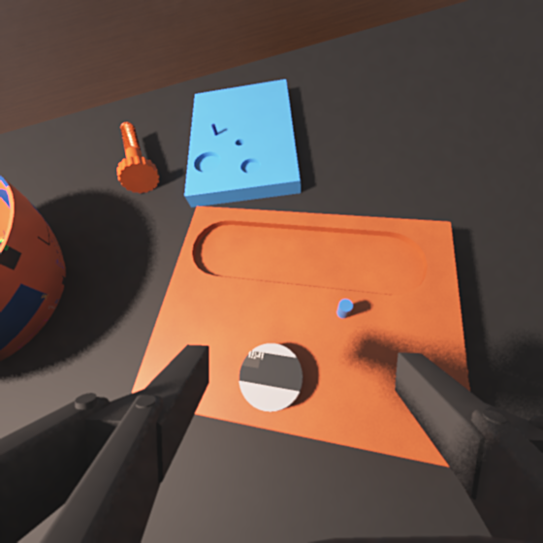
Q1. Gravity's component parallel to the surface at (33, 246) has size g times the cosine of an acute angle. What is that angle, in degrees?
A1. 8 degrees

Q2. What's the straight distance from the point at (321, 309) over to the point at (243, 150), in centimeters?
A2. 19.0 cm

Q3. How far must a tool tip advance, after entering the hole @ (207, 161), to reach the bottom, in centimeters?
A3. 0.6 cm

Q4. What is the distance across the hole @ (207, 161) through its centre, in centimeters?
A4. 2.9 cm

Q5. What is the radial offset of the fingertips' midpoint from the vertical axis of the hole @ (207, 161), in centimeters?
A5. 23.3 cm

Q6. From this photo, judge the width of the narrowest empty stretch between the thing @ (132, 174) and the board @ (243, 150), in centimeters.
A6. 3.1 cm

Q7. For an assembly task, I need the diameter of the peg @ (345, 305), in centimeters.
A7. 0.9 cm

